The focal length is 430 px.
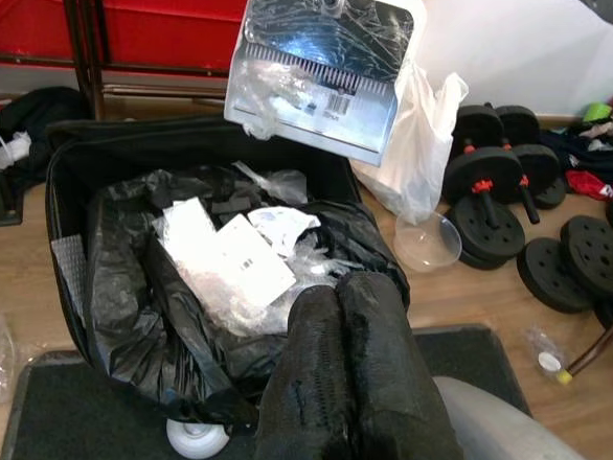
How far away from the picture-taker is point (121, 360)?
53.5cm

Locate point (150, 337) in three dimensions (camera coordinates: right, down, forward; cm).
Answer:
(-20.7, 14.2, 56.8)

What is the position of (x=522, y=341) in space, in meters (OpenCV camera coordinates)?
(0.501, 0.258, 0.968)

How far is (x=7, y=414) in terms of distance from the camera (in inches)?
26.22

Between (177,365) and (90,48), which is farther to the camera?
(90,48)

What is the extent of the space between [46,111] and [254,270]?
58.1cm

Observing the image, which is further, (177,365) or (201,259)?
(201,259)

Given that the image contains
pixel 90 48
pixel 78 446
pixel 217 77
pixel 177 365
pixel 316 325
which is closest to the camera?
pixel 316 325

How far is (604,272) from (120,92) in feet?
3.991

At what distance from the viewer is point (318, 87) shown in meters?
0.578

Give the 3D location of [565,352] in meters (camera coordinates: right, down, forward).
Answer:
(0.611, 0.290, 0.982)

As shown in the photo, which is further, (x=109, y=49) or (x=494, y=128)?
(x=494, y=128)

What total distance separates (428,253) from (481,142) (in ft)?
1.272

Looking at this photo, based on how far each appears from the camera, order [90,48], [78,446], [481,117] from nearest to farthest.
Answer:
[78,446]
[90,48]
[481,117]

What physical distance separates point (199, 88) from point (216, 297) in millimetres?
507

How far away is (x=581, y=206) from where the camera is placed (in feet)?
4.315

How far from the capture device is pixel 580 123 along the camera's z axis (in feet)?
4.739

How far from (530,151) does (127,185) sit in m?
0.952

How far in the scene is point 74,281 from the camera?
549mm

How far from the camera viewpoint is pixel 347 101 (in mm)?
579

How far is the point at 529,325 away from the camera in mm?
1000

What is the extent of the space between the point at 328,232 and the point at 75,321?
15.51 inches

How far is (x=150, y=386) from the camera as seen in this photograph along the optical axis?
0.535m
